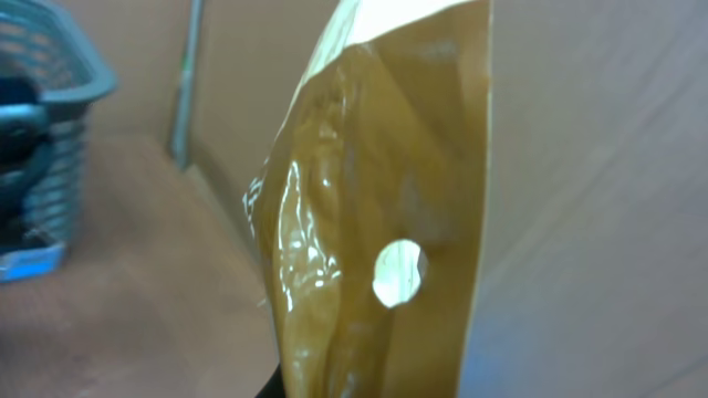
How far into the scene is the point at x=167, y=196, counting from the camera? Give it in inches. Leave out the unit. 27.1
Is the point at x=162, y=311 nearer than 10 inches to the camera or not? no
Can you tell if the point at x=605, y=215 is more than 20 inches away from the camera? no
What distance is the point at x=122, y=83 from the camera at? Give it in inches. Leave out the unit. 31.1
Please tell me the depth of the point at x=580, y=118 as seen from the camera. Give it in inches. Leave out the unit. 10.7
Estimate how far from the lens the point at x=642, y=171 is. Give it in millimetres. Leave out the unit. 251
